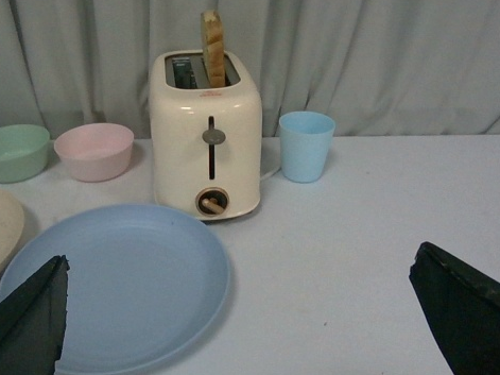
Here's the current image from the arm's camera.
**Question:** Must the jaws be moved left so they line up with the blue plate at pixel (149, 275)? (Y/N)
**Answer:** Y

**Question:** The blue plate at pixel (149, 275) is how far from the camera?
**Answer:** 17.4in

**Question:** how far up or down should you move the gripper, in its own frame, to line up on the blue plate at pixel (149, 275)?
**Answer:** down by 10.0in

